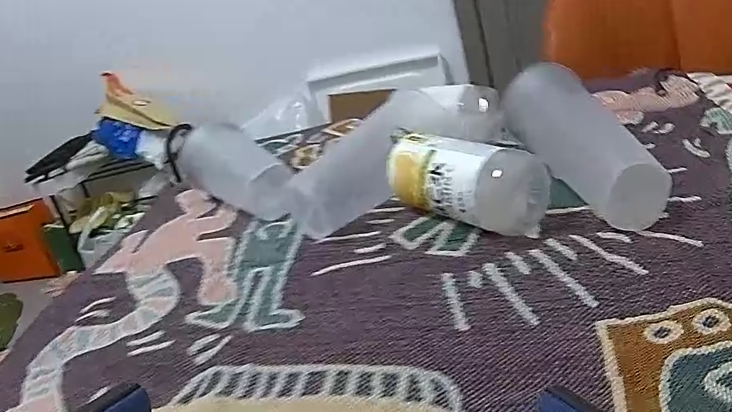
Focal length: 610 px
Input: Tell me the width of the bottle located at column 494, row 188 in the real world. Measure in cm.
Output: 5.9 cm.
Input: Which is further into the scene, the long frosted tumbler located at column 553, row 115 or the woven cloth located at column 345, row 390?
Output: The long frosted tumbler.
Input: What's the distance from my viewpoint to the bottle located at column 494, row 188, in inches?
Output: 16.3 in.
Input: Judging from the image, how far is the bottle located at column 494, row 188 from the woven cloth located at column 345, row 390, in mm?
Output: 176 mm.
